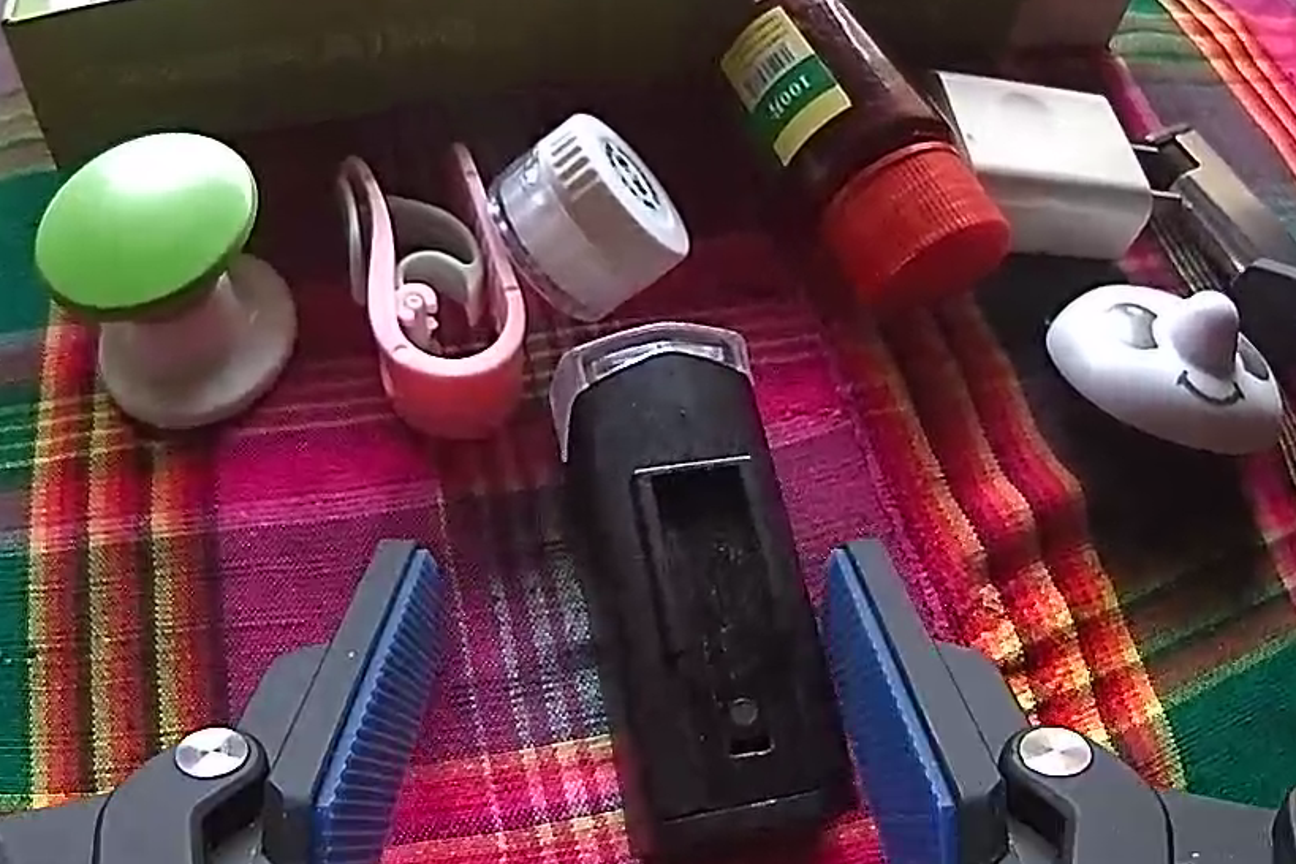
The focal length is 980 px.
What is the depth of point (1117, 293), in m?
0.151
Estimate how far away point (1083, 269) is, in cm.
17.4
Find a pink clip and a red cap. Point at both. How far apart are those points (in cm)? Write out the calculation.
Pink clip: at (453, 261), depth: about 14.4 cm
Red cap: at (910, 227), depth: about 14.2 cm
Gap across the image: about 6.9 cm
Depth gap = 14.4 - 14.2 = 0.2 cm
Total distance = sqrt(gap across the image^2 + depth gap^2) = sqrt(6.9^2 + 0.2^2) = 6.9 cm
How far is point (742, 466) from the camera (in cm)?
12.2
